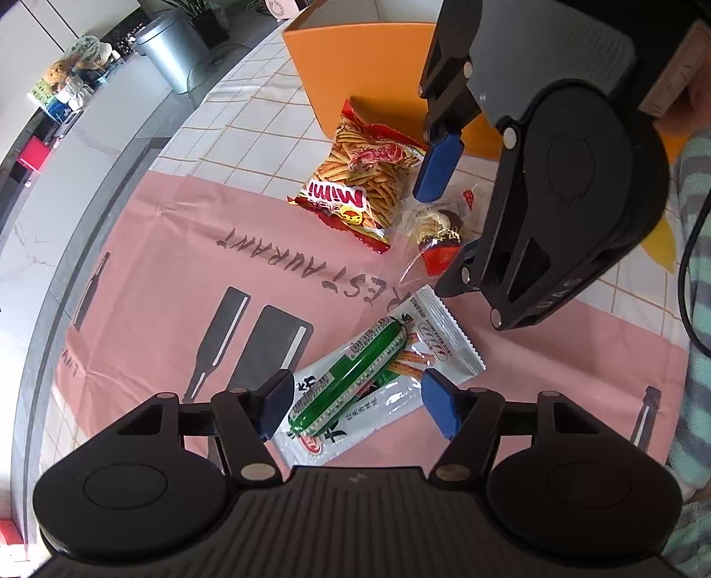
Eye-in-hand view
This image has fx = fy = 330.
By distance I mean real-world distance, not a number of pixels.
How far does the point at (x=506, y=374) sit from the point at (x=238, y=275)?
Approx. 205 mm.

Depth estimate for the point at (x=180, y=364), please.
Approx. 234 mm.

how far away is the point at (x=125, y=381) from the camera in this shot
Approx. 242 mm.

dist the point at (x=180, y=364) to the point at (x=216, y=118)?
Approx. 290 mm.

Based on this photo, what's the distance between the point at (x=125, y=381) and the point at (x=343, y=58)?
Approx. 320 mm.

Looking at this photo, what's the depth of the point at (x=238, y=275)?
Approx. 247 mm.

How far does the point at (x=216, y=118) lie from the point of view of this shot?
Approx. 333 mm.

